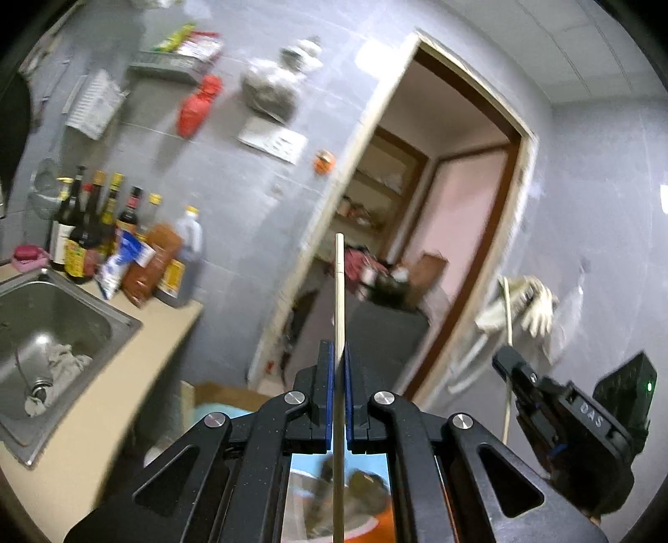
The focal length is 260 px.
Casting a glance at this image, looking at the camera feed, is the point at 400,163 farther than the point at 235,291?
Yes

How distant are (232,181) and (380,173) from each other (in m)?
1.701

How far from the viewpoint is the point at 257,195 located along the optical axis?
0.639m

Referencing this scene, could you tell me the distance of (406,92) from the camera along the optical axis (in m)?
1.503

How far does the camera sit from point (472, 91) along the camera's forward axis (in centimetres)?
76.4

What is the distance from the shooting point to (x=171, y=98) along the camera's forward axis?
491 millimetres

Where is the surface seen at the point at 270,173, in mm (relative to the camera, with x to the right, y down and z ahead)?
(-174, -290, 632)

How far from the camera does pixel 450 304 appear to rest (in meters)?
1.091

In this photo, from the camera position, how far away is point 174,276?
0.540 m

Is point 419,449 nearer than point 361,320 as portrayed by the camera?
Yes

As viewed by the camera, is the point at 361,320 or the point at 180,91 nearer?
the point at 180,91

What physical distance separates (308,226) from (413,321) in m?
0.864

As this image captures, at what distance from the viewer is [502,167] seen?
115.3 cm

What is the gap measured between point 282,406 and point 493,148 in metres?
1.797

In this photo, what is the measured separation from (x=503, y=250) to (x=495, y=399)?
1.963 ft

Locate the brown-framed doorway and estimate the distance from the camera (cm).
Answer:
(472, 234), 128.3 cm

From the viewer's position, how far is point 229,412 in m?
0.330

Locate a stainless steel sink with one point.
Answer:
(63,318)

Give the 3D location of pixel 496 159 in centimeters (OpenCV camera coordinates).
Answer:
(98.2, -74.3, 120.5)
